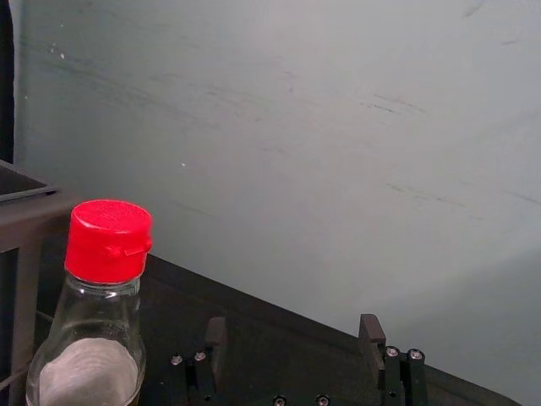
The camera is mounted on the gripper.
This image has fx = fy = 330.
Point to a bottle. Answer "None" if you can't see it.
(106,305)
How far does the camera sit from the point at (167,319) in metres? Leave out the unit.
0.331
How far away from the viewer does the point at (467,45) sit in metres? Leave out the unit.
0.536
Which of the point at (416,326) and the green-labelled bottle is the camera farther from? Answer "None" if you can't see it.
None
